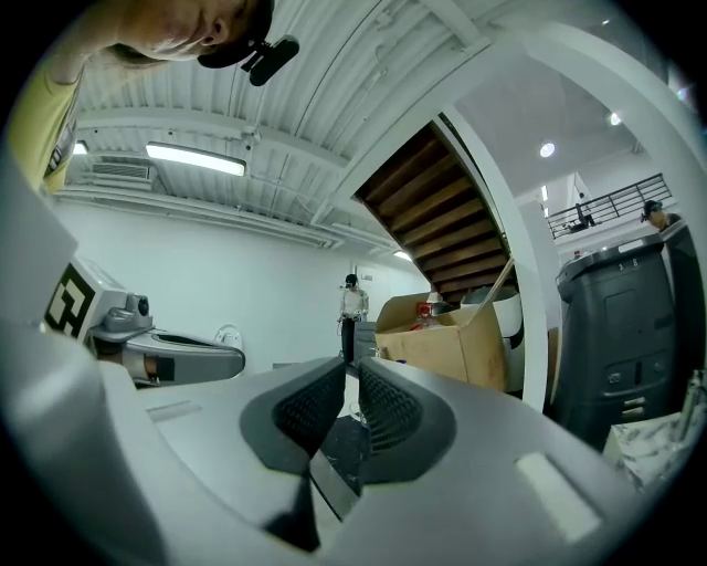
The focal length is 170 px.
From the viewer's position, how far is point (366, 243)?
11.097 feet

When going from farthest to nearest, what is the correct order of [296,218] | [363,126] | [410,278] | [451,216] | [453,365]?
[410,278] → [296,218] → [451,216] → [363,126] → [453,365]

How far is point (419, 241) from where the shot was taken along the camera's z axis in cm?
216.2

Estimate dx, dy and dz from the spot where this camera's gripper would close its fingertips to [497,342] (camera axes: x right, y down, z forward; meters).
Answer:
(0.713, 0.260, 0.534)

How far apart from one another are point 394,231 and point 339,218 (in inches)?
38.23

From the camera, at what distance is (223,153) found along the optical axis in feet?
4.492

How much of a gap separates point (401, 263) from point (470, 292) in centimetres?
211.8

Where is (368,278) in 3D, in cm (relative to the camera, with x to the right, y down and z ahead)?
(31.8, -0.4, 351.3)

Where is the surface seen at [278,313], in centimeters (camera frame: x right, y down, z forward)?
(-117.0, 55.4, 247.8)

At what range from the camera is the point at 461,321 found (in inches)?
37.60

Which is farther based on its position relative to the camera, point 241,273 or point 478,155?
point 241,273

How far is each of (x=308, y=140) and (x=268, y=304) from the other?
2.264m

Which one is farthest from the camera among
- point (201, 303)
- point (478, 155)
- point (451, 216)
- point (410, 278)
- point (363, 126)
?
point (410, 278)

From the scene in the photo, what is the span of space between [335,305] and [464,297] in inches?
84.38

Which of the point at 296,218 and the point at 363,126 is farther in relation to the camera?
the point at 296,218

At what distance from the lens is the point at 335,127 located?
4.274 feet

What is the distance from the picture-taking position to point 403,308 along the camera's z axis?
100.2 centimetres

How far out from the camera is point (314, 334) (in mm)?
2679

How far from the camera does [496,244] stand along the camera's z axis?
1.585m

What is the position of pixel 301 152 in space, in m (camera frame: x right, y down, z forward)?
(-0.511, -1.234, 1.372)

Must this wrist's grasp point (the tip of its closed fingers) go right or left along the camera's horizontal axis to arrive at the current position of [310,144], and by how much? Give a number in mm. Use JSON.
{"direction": "left", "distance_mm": 430}

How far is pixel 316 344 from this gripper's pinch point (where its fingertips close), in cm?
282.5

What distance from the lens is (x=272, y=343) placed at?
2.308 meters

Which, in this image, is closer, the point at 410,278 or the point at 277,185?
the point at 277,185

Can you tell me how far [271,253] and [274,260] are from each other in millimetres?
128

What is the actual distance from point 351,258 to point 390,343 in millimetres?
2749

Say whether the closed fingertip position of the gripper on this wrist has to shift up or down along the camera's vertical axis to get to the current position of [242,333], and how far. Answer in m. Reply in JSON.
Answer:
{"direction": "down", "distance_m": 0.751}
